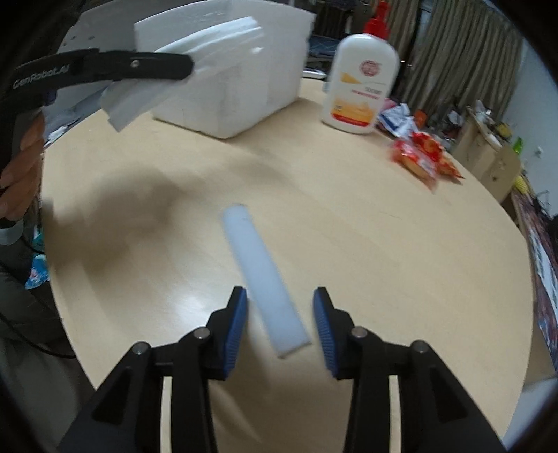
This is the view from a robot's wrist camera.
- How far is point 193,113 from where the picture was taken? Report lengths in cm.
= 18.4
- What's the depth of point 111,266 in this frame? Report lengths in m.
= 0.119
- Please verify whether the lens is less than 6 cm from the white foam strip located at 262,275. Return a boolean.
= false
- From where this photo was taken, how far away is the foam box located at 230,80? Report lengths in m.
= 0.142
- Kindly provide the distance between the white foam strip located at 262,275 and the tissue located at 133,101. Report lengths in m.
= 0.134
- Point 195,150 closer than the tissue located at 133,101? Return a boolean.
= false
